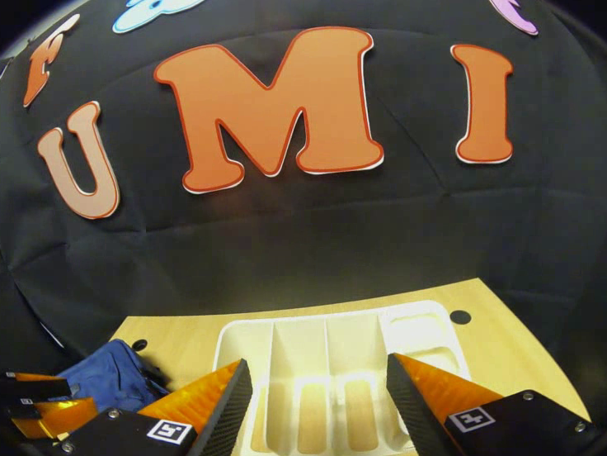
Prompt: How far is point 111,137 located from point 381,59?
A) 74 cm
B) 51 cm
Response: B)

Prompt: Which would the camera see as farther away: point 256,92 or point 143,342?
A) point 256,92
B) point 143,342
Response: B)

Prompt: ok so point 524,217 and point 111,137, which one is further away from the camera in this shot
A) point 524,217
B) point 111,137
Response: A)

